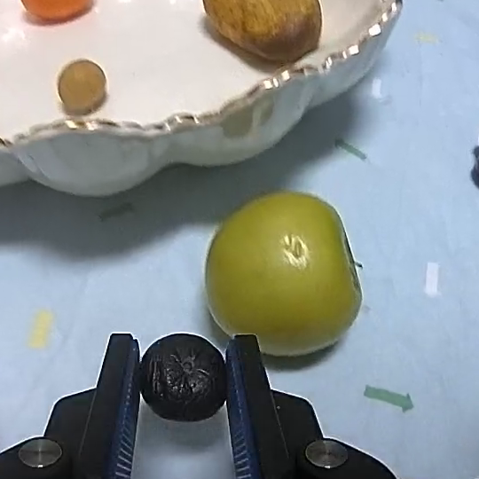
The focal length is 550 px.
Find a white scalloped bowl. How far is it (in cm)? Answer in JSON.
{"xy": [131, 27], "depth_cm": 29.1}
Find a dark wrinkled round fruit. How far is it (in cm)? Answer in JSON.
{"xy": [180, 372], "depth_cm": 11.5}
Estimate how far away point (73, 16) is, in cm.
30.0
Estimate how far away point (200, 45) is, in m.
0.27
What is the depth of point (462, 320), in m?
0.17
